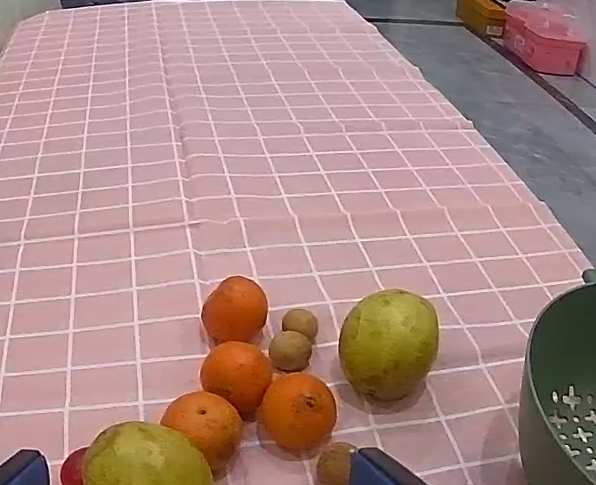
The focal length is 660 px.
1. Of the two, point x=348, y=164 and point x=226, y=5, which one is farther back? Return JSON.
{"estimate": "point x=226, y=5"}
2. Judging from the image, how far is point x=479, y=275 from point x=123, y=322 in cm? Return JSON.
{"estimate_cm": 28.4}
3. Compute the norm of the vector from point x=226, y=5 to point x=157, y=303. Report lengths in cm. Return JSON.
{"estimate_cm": 78.8}
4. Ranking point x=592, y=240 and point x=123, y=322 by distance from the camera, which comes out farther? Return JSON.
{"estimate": "point x=592, y=240"}
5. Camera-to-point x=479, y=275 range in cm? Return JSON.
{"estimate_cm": 53.0}
